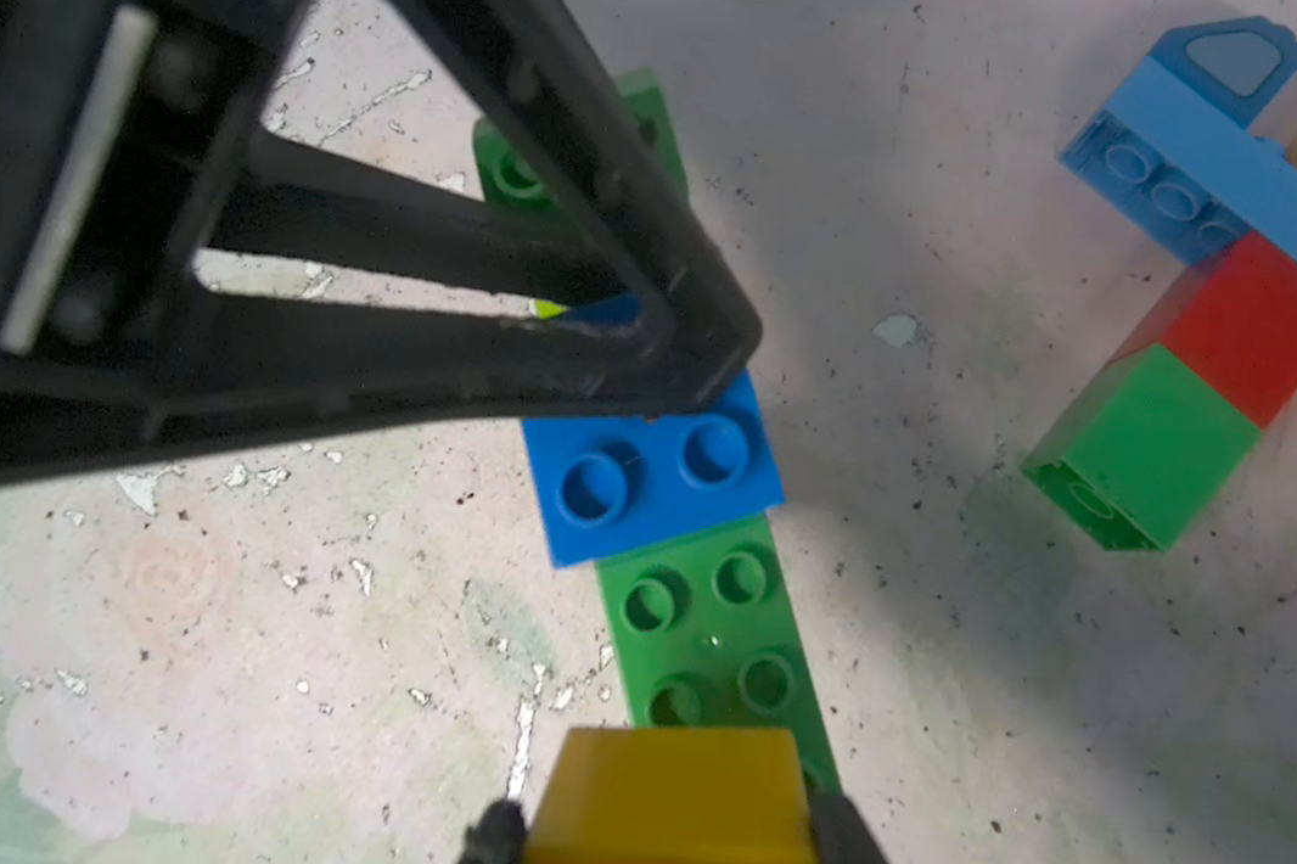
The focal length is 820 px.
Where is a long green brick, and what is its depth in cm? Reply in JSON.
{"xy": [697, 604], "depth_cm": 12.1}
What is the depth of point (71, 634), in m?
0.249
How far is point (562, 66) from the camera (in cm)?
6.7
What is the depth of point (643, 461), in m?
0.110
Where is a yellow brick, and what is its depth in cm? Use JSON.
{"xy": [666, 852], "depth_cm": 8.3}
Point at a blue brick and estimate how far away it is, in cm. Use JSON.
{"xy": [1161, 152], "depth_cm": 22.3}
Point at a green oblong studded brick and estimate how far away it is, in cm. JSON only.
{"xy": [1144, 447], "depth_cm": 20.6}
